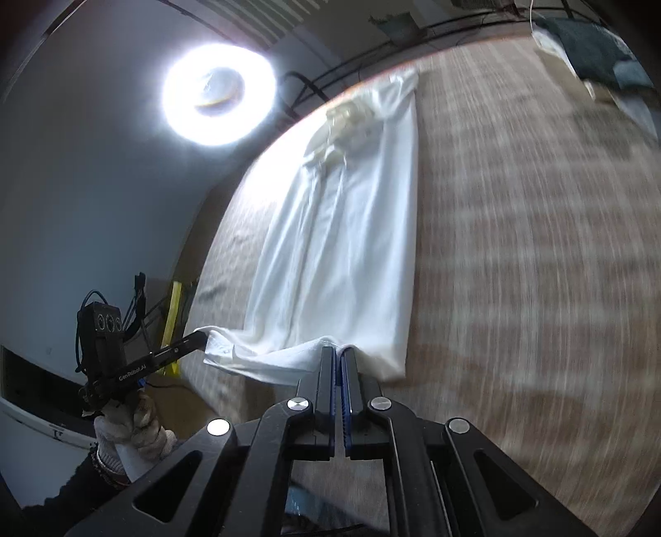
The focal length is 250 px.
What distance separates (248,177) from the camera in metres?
0.590

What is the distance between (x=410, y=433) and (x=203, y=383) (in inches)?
14.81

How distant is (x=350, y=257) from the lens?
0.706 ft

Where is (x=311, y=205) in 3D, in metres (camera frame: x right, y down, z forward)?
(-0.026, -0.096, 0.292)

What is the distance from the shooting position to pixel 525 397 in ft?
0.320

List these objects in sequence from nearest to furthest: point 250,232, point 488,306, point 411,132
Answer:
point 488,306
point 411,132
point 250,232

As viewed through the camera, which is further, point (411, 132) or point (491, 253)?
point (411, 132)

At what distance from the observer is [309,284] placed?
238 millimetres

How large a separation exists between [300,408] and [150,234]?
2632mm

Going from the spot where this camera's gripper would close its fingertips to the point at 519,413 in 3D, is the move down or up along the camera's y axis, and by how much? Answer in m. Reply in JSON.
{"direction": "down", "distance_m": 0.031}

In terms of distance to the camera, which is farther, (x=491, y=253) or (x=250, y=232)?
(x=250, y=232)

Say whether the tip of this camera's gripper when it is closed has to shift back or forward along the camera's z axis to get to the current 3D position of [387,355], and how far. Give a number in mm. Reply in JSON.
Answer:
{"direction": "forward", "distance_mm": 27}

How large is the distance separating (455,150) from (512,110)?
0.280 ft

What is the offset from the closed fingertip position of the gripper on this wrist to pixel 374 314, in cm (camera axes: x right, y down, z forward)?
(2.8, -1.7, 4.8)

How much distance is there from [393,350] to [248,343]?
171 mm

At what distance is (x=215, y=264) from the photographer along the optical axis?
0.492 m

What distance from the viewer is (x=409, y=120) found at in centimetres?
23.6

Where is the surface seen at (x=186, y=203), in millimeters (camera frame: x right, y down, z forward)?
(-1488, -841, 2183)

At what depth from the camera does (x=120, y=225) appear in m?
1.712

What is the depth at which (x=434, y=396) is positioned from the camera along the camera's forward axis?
0.134 meters

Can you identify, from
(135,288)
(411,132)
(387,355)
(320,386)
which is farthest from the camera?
(135,288)

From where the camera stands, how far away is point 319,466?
16.1 cm

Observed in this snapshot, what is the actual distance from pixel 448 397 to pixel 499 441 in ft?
0.142

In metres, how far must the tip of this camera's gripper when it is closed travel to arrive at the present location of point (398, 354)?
0.048

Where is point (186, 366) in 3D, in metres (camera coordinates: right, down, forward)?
(-0.290, 0.158, 0.429)

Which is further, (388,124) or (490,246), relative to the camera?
(388,124)

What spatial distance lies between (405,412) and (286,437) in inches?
1.50
